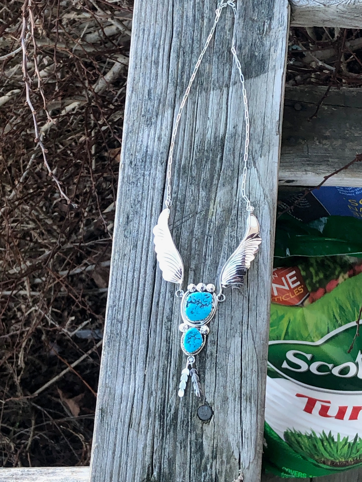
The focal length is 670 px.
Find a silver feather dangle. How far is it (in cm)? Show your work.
Position in the image: (193, 378)
Opposite edges: (181, 397), (190, 356)
Size in the image = sqrt((190 - 181)**2 + (397 - 356)**2) = 42 px
Physical size ~ 3.6 cm
Distance = focal length * physical size / size in the image = 670 * 3.6 / 42 = 57.4 cm
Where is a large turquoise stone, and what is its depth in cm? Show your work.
Position in the image: (198, 305)
Opposite edges: (189, 319), (206, 292)
Size in the image = sqrt((206 - 189)**2 + (319 - 292)**2) = 32 px
Physical size ~ 2.8 cm
Distance = focal length * physical size / size in the image = 670 * 2.8 / 32 = 58.6 cm
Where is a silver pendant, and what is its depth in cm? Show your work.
Position in the image: (201, 293)
Opposite edges: (182, 395), (250, 212)
Size in the image = sqrt((250 - 182)**2 + (395 - 212)**2) = 195 px
Physical size ~ 16.9 cm
Distance = focal length * physical size / size in the image = 670 * 16.9 / 195 = 58.1 cm
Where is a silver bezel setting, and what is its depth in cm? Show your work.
Position in the image: (201, 321)
Opposite edges: (182, 317), (217, 302)
Size in the image = sqrt((217 - 182)**2 + (317 - 302)**2) = 38 px
Physical size ~ 3.4 cm
Distance = focal length * physical size / size in the image = 670 * 3.4 / 38 = 59.9 cm
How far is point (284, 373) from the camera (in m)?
0.801
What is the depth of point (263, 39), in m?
0.600
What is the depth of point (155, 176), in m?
0.600
